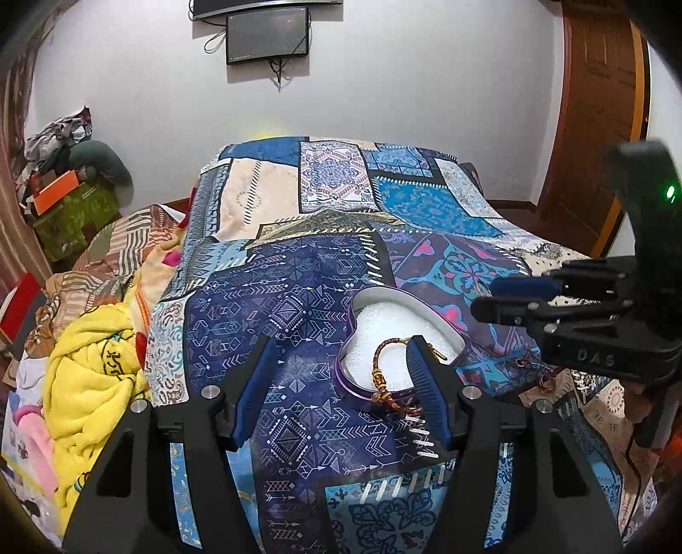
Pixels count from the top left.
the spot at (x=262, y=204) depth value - 50.5 cm
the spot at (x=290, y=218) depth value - 47.6 cm
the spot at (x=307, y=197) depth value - 55.0 cm
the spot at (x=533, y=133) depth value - 138.8 cm
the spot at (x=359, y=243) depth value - 28.6 cm
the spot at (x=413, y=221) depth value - 49.4 cm
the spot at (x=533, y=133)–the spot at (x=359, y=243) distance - 210.3 cm
